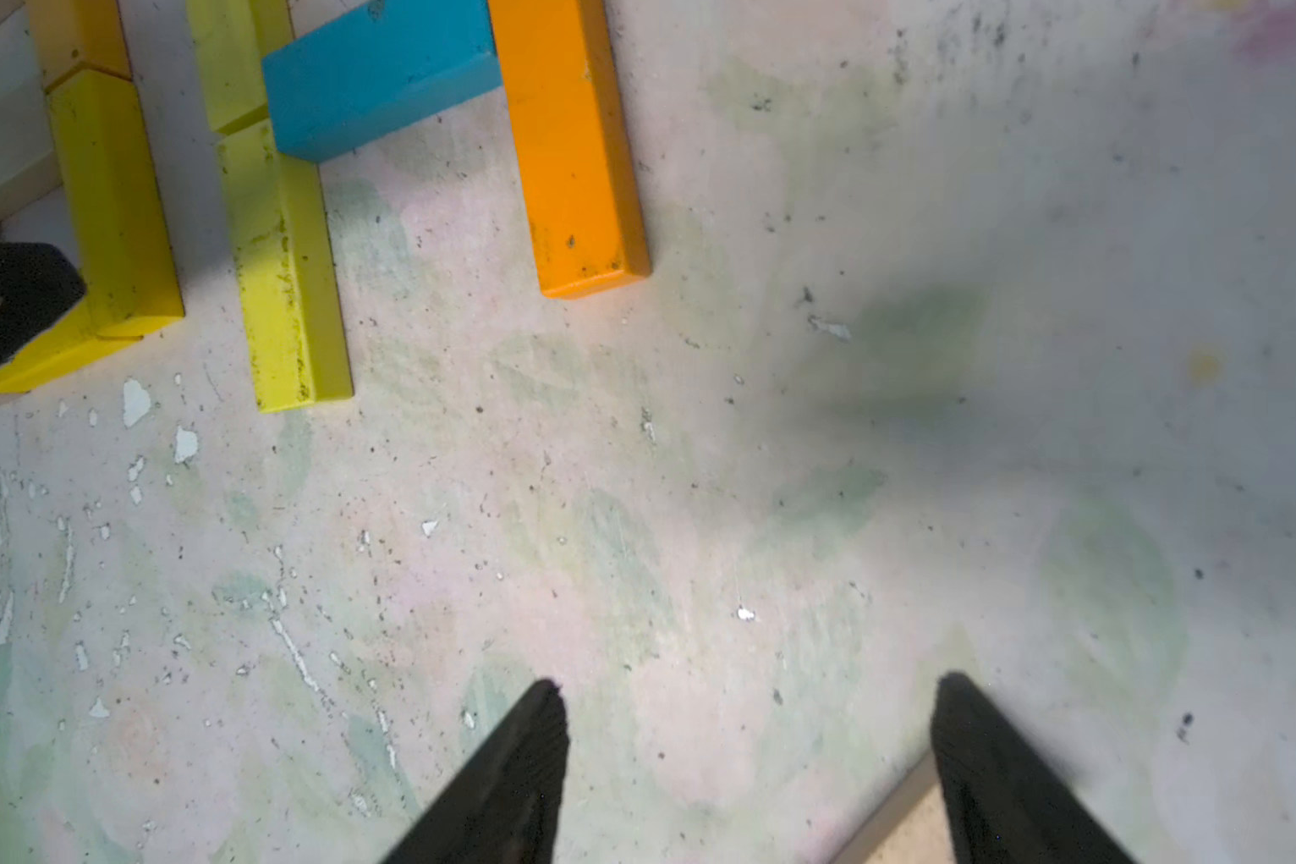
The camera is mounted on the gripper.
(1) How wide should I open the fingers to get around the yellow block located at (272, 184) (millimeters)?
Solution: Around 32 mm, I'd say.
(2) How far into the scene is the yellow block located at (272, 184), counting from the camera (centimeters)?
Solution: The camera is 19.3 cm from the yellow block located at (272, 184).
